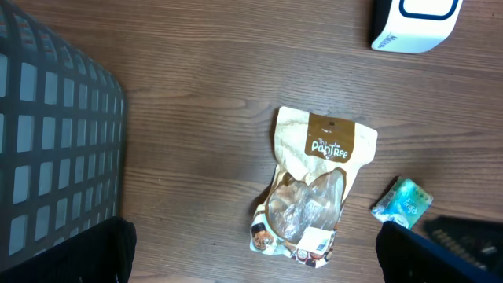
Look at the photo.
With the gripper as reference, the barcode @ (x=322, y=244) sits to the right.
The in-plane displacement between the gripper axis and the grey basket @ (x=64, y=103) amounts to 16.7 cm to the left and 0.4 cm up.
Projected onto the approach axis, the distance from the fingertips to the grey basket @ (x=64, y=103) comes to 14.5 cm.
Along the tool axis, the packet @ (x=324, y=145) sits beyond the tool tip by 24.5 cm.
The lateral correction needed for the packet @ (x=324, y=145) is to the right.
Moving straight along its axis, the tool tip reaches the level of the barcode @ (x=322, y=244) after 19.8 cm.
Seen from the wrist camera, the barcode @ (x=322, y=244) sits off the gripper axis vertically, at 22.7 cm down.
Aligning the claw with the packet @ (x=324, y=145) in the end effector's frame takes 9.8 cm to the right and 8.7 cm down.
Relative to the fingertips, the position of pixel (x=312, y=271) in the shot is lower.
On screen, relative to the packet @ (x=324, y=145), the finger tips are lower.
